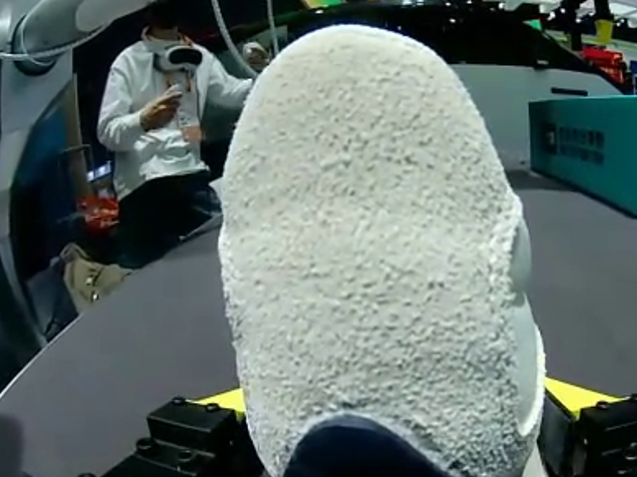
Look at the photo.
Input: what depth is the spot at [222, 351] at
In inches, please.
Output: 8.2
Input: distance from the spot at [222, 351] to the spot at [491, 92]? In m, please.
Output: 2.635
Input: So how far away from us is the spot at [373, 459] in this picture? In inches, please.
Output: 1.9
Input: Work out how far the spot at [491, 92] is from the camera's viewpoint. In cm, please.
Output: 218.7
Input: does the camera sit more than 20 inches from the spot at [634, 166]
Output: no
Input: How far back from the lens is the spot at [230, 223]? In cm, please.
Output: 7.2
